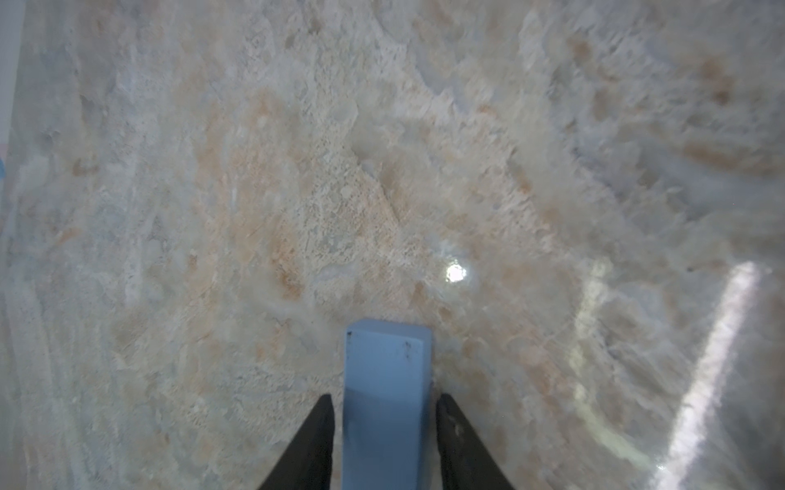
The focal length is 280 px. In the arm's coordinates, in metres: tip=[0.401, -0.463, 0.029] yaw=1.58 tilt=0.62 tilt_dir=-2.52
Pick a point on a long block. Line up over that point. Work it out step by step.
Long block: at (384, 364)
Where the gripper would land: (386, 404)
Gap right in the image ≈ 0.002 m
Gap up in the image ≈ 0.015 m
Image right, in the arm's axes = (cos(yaw), sin(yaw)) = (cos(1.58), sin(1.58)) = (-0.009, 1.000)
Image up, in the arm's axes = (-sin(yaw), cos(yaw)) = (-1.000, -0.009)
Move = gap right * image right + gap up * image up = 0.002 * (-0.009, 1.000) + 0.015 * (-1.000, -0.009) = (-0.015, 0.002) m
Target = tip + move = (0.401, -0.463) + (-0.015, 0.002) = (0.386, -0.461) m
Distance to move = sqrt((-0.015)^2 + 0.002^2) = 0.015 m
Lined up before moving (within 0.02 m)? 0.015 < 0.02, so yes
